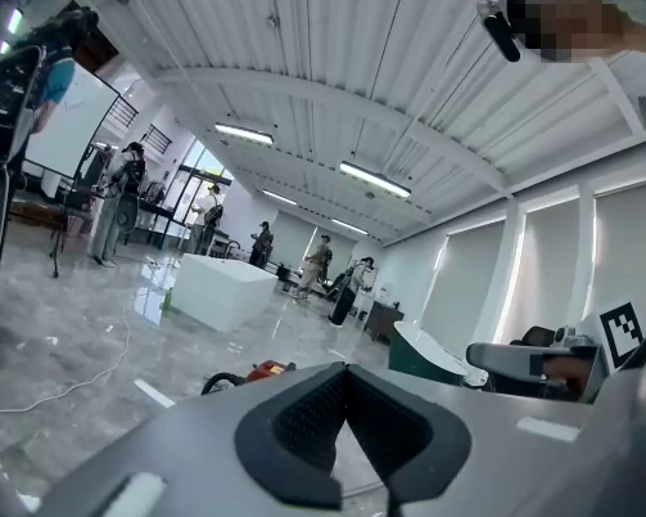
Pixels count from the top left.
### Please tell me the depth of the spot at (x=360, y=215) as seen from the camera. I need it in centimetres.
Close to 493.3 centimetres.

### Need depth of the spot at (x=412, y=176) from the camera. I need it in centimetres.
The camera is 291.3 centimetres from the spot at (x=412, y=176).

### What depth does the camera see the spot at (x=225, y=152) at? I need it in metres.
I'd estimate 4.328 metres.

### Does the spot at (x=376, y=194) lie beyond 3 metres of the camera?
yes

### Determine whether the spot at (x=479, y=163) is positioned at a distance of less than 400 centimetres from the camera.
yes

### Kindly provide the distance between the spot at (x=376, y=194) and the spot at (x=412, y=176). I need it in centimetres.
approx 94.3 centimetres

